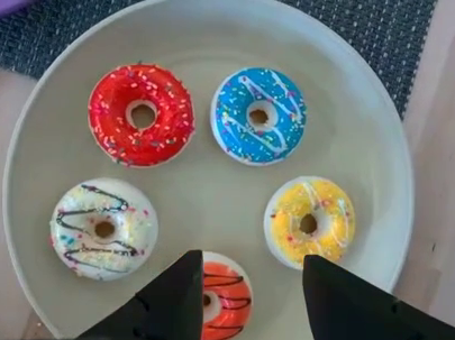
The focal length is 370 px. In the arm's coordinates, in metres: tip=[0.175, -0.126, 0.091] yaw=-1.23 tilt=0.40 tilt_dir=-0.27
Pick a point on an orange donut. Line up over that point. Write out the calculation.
Orange donut: pixel (226, 284)
Where the gripper would land: (207, 239)
Offset right in the image ≈ 0.006 m
Offset up in the image ≈ -0.020 m
Image right, in the arm's axes = (cos(yaw), sin(yaw)) = (cos(-1.23), sin(-1.23)) = (0.334, -0.942)
Image up, in the arm's axes = (-sin(yaw), cos(yaw)) = (0.942, 0.334)
Move = offset right × image right + offset up × image up = 0.006 × (0.334, -0.942) + (-0.020) × (0.942, 0.334) = (-0.017, -0.012) m
Goal = tip + move = (0.175, -0.126) + (-0.017, -0.012) = (0.158, -0.138) m
Distance to move = √((-0.017)² + (-0.012)²) = 0.021 m
Lined up already (within 0.02 m)? 0.021 ≥ 0.02, so no
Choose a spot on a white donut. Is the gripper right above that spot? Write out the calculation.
White donut: pixel (103, 223)
Where the gripper would land: (207, 239)
Offset right in the image ≈ -0.050 m
Offset up in the image ≈ 0.010 m
Image right, in the arm's axes = (cos(yaw), sin(yaw)) = (cos(-1.23), sin(-1.23)) = (0.334, -0.942)
Image up, in the arm's axes = (-sin(yaw), cos(yaw)) = (0.942, 0.334)
Move = offset right × image right + offset up × image up = -0.050 × (0.334, -0.942) + 0.010 × (0.942, 0.334) = (-0.007, 0.050) m
Goal = tip + move = (0.175, -0.126) + (-0.007, 0.050) = (0.168, -0.076) m
Distance to move = √((-0.007)² + 0.050²) = 0.050 m
Lined up (within 0.02 m)? 0.050 ≥ 0.02, so no
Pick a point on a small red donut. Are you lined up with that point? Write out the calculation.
Small red donut: pixel (138, 84)
Where the gripper would land: (207, 239)
Offset right in the image ≈ -0.034 m
Offset up in the image ≈ 0.075 m
Image right, in the arm's axes = (cos(yaw), sin(yaw)) = (cos(-1.23), sin(-1.23)) = (0.334, -0.942)
Image up, in the arm's axes = (-sin(yaw), cos(yaw)) = (0.942, 0.334)
Move = offset right × image right + offset up × image up = -0.034 × (0.334, -0.942) + 0.075 × (0.942, 0.334) = (0.059, 0.057) m
Goal = tip + move = (0.175, -0.126) + (0.059, 0.057) = (0.234, -0.069) m
Distance to move = √(0.059² + 0.057²) = 0.082 m
Lined up (within 0.02 m)? 0.082 ≥ 0.02, so no
